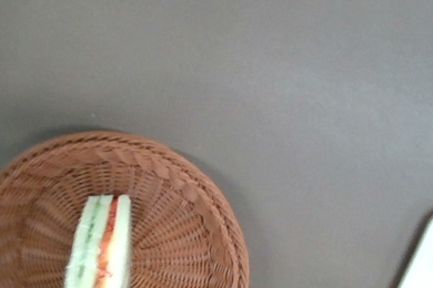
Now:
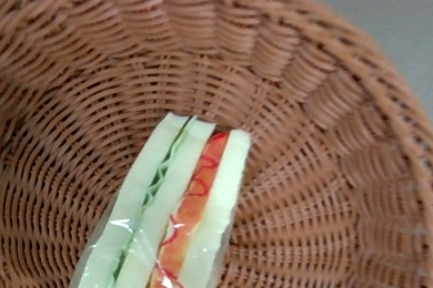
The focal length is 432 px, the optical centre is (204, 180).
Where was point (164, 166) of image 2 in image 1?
[92, 223]
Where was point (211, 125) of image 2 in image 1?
[111, 196]
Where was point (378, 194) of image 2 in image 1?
[200, 203]
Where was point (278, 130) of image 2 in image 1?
[147, 186]
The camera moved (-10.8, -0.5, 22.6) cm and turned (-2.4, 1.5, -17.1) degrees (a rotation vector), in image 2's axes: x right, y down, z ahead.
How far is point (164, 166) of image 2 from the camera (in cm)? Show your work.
In image 1: (92, 223)
Lens distortion: small
Without the rotation = (92, 223) rotated by (2.4, -1.5, 17.1) degrees = (75, 169)
Disparity in x = 75 - 164 = -89 px
Pixels from centre = 75 - 204 = -129 px
Depth = (focal length · move right - pixels from centre · move ahead) / disparity = (432 · (-10.8) - (-129) · 22.6) / (-89) = (-4665.6 - (-2915.4)) / (-89) = -1750.2 / (-89) = 19.7 cm
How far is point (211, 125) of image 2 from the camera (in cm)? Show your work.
In image 1: (111, 196)
Lens distortion: small
Without the rotation = (111, 196) rotated by (2.4, -1.5, 17.1) degrees = (101, 148)
Disparity in x = 101 - 211 = -110 px
Pixels from centre = 101 - 204 = -103 px
Depth = (focal length · move right - pixels from centre · move ahead) / disparity = (432 · (-10.8) - (-103) · 22.6) / (-110) = (-4665.6 - (-2327.8)) / (-110) = -2337.8 / (-110) = 21.3 cm
